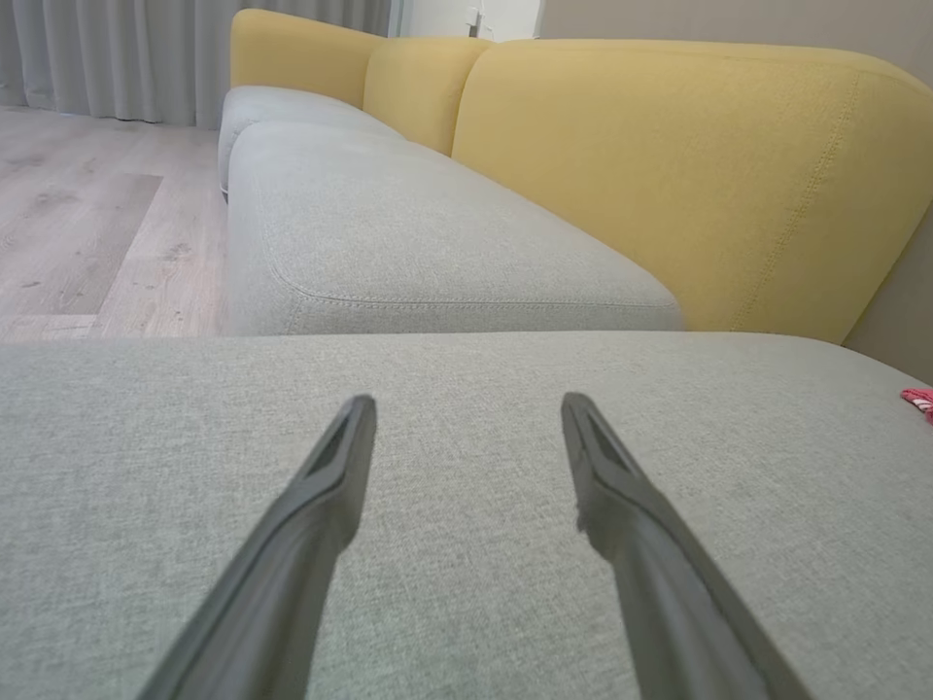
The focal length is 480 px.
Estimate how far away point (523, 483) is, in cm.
19.6
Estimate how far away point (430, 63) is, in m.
1.555
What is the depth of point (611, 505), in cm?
8.0
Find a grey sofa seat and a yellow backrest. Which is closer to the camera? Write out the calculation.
Grey sofa seat: at (70, 470), depth ≈ 16.1 cm
Yellow backrest: at (740, 158), depth ≈ 62.8 cm
Comparison: 16.1 < 62.8
Closer to the camera: grey sofa seat
